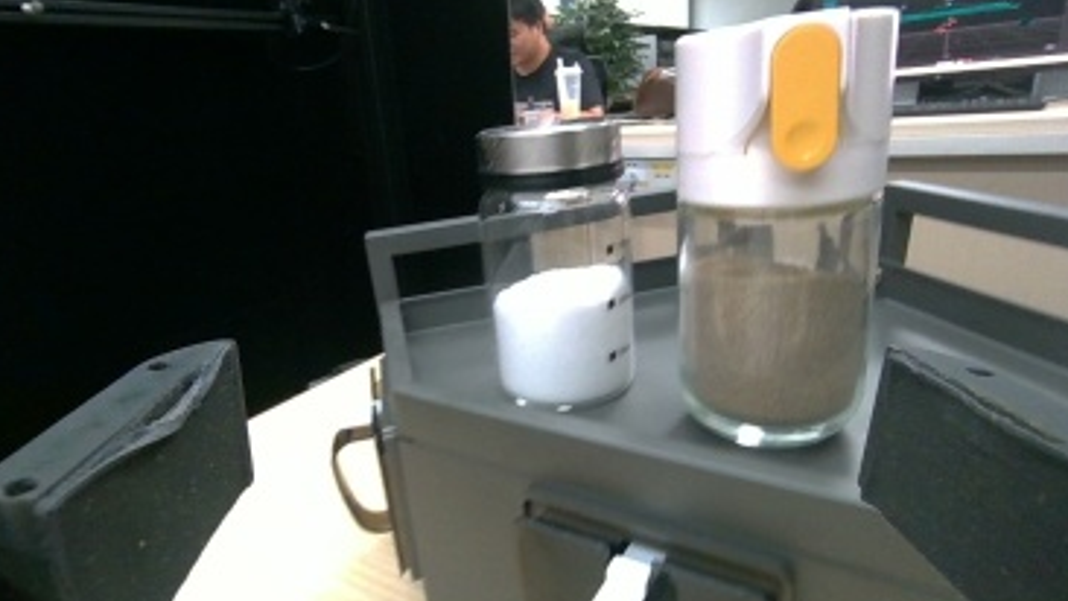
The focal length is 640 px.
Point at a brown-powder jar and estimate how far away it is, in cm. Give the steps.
Position in the image: (783, 223)
Opposite edges: (681, 227), (879, 227)
Size in pixels = 879 - 681 = 198 px
Physical size ≈ 5.6 cm
Depth = focal length × physical size / size in pixels = 640 × 5.6 / 198 = 18.1 cm
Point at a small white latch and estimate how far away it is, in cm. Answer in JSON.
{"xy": [625, 593], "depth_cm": 17.4}
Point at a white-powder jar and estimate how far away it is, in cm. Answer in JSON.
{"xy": [561, 269], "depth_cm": 23.0}
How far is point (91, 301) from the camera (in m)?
1.132
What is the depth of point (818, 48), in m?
0.151
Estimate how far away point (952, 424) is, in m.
0.077
